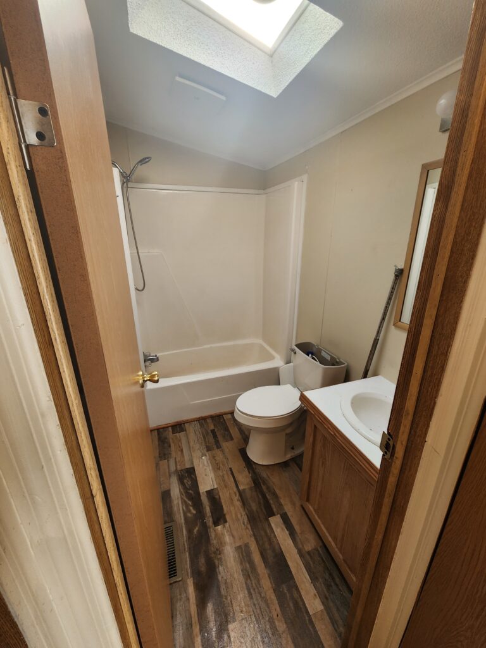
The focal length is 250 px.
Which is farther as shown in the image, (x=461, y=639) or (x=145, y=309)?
(x=145, y=309)

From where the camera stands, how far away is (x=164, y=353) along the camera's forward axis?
2693 millimetres

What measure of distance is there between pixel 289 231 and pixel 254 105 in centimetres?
84

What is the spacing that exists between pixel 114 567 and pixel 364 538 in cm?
103

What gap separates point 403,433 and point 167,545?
1.38 m

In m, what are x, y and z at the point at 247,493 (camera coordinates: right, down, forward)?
(0.03, 1.05, 1.57)

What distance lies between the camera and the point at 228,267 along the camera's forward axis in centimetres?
268

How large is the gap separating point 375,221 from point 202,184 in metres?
1.67

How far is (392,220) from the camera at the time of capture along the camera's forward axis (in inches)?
50.6

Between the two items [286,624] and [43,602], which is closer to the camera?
[43,602]

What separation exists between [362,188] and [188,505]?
82.8 inches

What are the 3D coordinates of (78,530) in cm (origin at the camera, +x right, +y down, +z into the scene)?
(-26, 32, 39)

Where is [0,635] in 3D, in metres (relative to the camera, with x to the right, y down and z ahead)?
(-0.34, 0.44, 0.36)

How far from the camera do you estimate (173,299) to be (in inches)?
102

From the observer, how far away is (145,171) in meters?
2.20

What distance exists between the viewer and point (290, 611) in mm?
1080

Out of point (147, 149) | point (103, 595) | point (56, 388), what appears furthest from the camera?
point (147, 149)

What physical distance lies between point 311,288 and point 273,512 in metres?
1.50

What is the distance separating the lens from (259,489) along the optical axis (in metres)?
1.60

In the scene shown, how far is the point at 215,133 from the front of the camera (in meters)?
1.96

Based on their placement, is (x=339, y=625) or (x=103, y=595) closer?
(x=103, y=595)

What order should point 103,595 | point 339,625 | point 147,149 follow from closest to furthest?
point 103,595 → point 339,625 → point 147,149

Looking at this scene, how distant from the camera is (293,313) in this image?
221 cm
